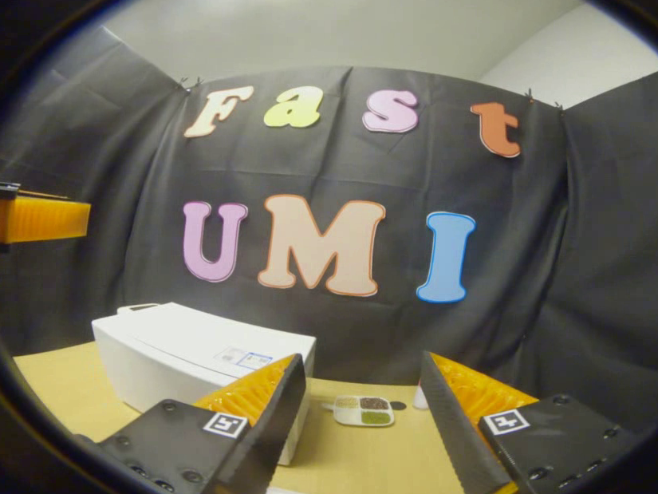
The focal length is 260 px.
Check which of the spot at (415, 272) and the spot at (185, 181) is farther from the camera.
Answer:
The spot at (185, 181).
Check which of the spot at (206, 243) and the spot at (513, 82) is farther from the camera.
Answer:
The spot at (513, 82).
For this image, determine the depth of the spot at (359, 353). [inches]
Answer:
29.4 inches.
